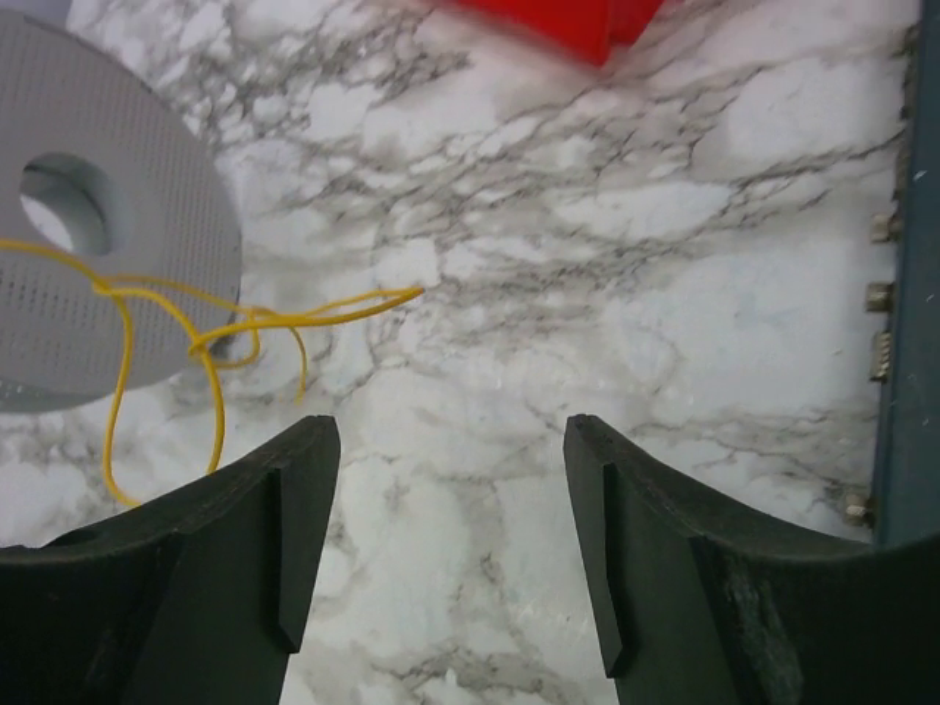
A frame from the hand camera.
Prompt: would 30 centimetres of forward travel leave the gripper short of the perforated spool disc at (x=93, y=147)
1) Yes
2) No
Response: 2

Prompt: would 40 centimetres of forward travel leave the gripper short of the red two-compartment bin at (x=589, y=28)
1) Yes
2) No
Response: 2

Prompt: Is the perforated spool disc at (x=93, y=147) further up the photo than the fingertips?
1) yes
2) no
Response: 1

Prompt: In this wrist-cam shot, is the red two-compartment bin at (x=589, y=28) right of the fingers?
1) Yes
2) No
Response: 1

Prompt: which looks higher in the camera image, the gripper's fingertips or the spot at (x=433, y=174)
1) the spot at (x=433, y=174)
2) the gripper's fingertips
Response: 1

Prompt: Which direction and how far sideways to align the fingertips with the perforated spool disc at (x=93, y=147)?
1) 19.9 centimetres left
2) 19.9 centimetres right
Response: 1

